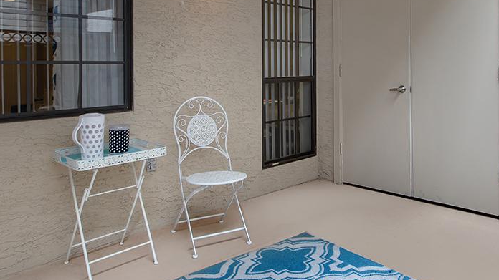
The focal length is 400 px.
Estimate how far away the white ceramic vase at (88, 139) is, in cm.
240.6
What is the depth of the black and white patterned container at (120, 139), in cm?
258.2
